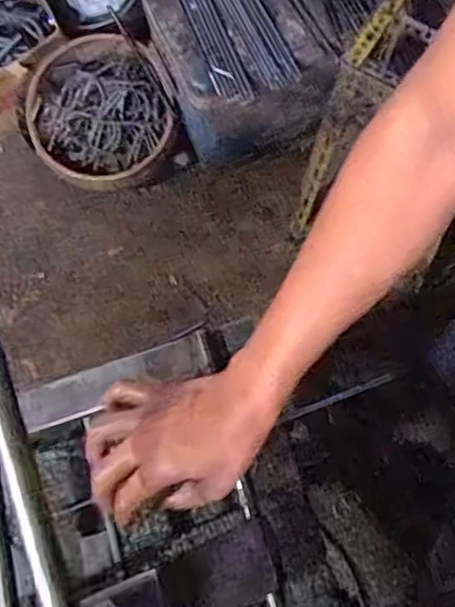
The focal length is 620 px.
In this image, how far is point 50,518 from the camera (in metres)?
0.649

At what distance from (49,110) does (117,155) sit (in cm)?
17.3

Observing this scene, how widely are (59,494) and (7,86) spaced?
3.322 ft

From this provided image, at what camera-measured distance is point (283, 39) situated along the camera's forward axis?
45.11 inches

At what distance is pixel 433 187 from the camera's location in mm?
366

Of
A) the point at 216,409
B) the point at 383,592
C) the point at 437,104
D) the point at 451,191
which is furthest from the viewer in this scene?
the point at 383,592

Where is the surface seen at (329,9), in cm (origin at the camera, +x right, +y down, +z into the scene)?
(20.2, -59.0, 115.6)

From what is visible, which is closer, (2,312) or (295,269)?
(295,269)

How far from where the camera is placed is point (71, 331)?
4.528ft

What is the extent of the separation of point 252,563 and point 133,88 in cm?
102.0

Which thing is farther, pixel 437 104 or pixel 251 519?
pixel 251 519

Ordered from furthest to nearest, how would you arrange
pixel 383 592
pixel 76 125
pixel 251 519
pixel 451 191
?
1. pixel 76 125
2. pixel 383 592
3. pixel 251 519
4. pixel 451 191

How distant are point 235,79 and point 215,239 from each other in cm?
40.2

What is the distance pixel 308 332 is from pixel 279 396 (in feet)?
0.172

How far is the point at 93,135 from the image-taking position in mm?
1356

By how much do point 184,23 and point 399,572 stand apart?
3.554 feet

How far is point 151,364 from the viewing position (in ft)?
2.033

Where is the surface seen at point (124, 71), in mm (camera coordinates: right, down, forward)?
(-227, -514, 1350)

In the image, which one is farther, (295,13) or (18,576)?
(295,13)

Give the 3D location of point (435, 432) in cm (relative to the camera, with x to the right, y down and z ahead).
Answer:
(41.6, 25.3, 123.6)

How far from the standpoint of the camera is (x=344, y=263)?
406 mm

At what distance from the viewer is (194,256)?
1410 mm

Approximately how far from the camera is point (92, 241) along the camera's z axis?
1409 millimetres
